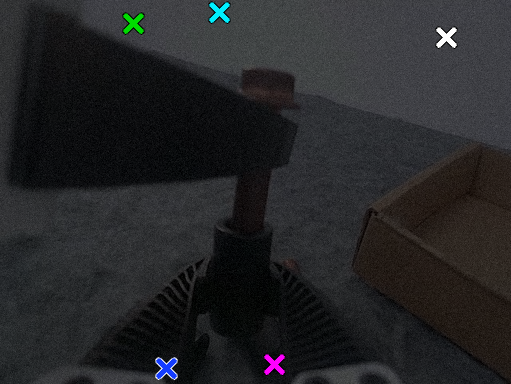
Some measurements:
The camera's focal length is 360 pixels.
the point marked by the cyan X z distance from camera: 21.4 inches.
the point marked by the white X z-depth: 14.5 inches.
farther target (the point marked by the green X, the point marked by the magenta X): The point marked by the green X.
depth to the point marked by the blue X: 3.1 inches.
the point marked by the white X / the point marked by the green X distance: 21.5 inches.
